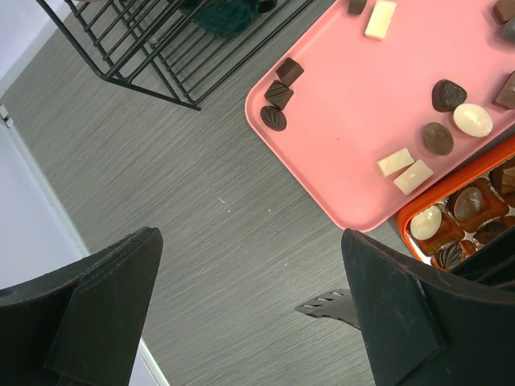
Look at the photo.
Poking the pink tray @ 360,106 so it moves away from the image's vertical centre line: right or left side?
left
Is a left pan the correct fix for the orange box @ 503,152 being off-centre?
no
